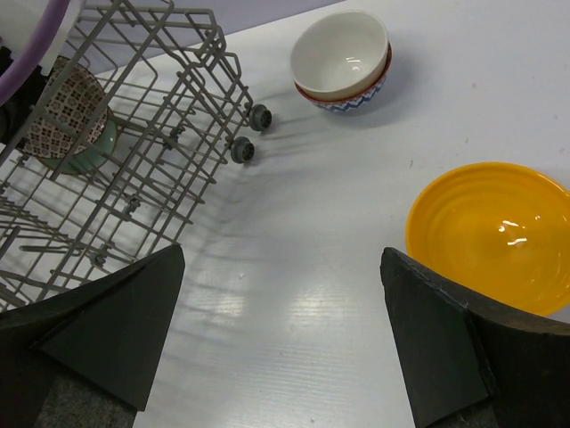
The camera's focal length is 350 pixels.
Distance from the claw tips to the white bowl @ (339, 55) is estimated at 14.6 in.
